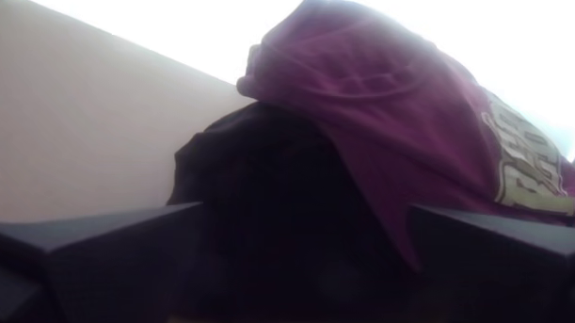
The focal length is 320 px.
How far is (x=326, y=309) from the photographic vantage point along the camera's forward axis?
20.1 cm

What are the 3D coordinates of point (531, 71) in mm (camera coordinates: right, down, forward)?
(534, -186, 541)

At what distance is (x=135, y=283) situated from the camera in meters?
0.069

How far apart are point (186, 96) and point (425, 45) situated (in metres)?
0.354

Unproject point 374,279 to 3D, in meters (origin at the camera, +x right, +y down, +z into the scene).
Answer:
(0.054, 0.077, 0.194)

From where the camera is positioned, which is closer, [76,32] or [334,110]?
[334,110]

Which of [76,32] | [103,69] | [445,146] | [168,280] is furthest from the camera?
[76,32]

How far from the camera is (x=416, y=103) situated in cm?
19.3

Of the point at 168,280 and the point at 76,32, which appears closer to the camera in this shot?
the point at 168,280

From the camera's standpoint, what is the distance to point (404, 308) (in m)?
0.206

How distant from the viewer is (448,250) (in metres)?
0.077

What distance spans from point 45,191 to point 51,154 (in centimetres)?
5.3

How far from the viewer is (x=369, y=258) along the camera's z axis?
19.1 centimetres

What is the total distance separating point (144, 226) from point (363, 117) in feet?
0.470

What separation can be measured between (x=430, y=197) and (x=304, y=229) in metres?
0.077

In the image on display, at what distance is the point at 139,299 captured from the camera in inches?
2.78

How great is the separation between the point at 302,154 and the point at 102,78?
37.6 centimetres

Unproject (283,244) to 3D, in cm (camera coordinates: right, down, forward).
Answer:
(-0.3, 5.1, 19.6)

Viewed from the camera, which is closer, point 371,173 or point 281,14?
point 371,173

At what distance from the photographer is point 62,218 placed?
206mm

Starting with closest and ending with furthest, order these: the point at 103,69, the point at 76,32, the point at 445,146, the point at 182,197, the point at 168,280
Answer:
the point at 168,280 < the point at 445,146 < the point at 182,197 < the point at 103,69 < the point at 76,32

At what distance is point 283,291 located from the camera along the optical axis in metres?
0.198

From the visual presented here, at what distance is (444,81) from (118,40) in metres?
0.608
